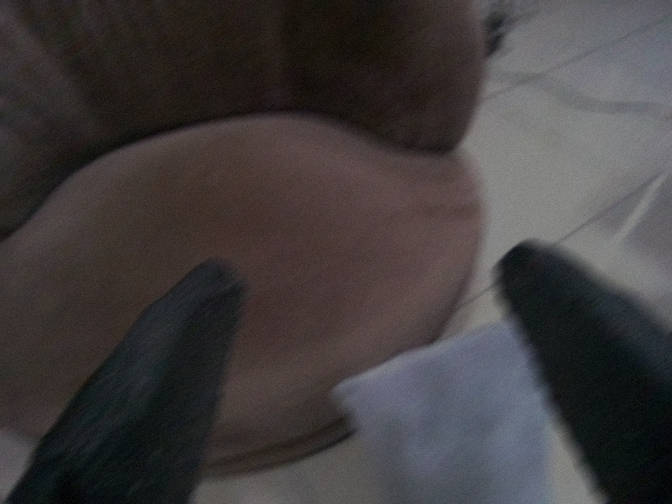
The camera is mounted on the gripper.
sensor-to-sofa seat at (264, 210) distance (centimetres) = 56
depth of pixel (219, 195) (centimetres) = 58
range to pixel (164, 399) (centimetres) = 6
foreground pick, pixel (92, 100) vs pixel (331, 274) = pixel (331, 274)
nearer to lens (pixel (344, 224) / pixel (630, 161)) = pixel (344, 224)
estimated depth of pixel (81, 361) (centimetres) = 45
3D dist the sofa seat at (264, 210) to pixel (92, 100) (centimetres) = 35
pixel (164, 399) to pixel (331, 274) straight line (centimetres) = 44
